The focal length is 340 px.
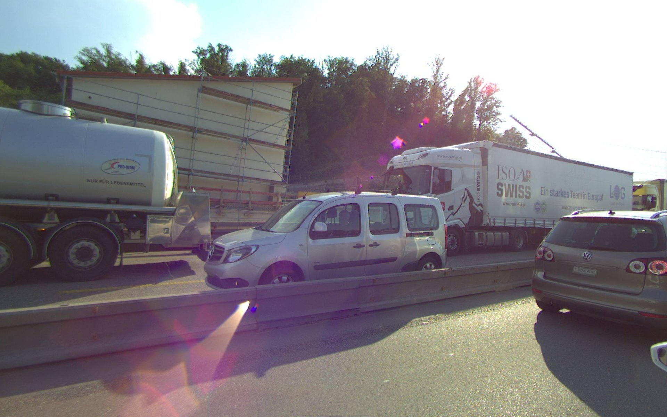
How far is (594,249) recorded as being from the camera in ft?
13.6

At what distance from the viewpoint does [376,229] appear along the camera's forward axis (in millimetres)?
5892

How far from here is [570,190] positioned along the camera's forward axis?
52.9ft

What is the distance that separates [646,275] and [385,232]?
136 inches

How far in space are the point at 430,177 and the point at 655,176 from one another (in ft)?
70.7

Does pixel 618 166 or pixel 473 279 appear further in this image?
pixel 618 166

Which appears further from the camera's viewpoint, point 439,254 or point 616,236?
point 439,254

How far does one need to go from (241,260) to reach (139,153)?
381 centimetres

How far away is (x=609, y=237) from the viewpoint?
13.5 feet

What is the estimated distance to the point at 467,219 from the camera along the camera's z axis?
12248 millimetres

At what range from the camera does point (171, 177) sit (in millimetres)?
8816

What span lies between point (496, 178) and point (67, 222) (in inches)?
516

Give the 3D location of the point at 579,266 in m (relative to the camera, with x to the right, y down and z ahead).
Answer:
(3.06, 0.67, 4.30)

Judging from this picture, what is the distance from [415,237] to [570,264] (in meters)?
2.58

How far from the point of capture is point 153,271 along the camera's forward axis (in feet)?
24.1

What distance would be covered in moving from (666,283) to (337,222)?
403 centimetres

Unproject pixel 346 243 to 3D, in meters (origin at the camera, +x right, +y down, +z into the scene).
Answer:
(0.17, 0.51, 5.72)

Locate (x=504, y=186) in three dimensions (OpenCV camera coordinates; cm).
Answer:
(653, -93, 1328)

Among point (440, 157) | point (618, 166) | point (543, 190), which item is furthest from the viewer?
point (618, 166)

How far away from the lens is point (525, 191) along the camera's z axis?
14138 millimetres

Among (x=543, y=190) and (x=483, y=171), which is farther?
(x=543, y=190)

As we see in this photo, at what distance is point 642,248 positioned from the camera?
3922 millimetres

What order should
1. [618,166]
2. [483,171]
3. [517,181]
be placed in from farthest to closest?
[618,166] > [517,181] > [483,171]
